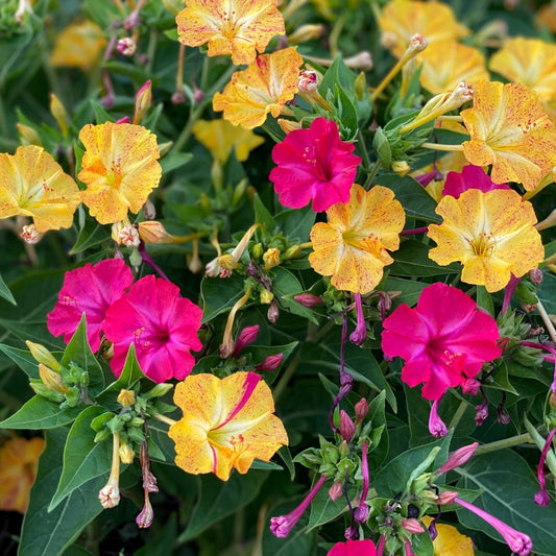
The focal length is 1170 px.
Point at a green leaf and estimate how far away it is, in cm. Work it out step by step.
Pixel: (82, 456)
Edges: (51, 510), (99, 406)
Apparent size = √((99 − 51)² + (510 − 406)²) = 115 px
Actual size ≈ 3.7 cm
Distance from the camera = focal length × actual size ÷ apparent size = 1170 × 3.7 ÷ 115 = 37.6 cm
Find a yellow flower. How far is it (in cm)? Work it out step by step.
Pixel: (225, 424)
Edges: (170, 437), (272, 412)
Apparent size = √((272 − 170)² + (437 − 412)²) = 105 px
Actual size ≈ 3.4 cm
Distance from the camera = focal length × actual size ÷ apparent size = 1170 × 3.4 ÷ 105 = 37.9 cm
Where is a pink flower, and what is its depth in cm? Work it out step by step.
Pixel: (440, 339)
Edges: (383, 351), (497, 329)
Apparent size = √((497 − 383)² + (351 − 329)²) = 116 px
Actual size ≈ 3.8 cm
Distance from the camera = focal length × actual size ÷ apparent size = 1170 × 3.8 ÷ 116 = 38.3 cm
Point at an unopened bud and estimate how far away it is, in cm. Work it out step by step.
Pixel: (142, 101)
Edges: (136, 123), (149, 79)
Apparent size = √((149 − 136)² + (123 − 79)²) = 46 px
Actual size ≈ 1.7 cm
Distance from the camera = focal length × actual size ÷ apparent size = 1170 × 1.7 ÷ 46 = 43.2 cm
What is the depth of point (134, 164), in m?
0.401
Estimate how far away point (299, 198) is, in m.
0.388
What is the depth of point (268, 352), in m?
0.408
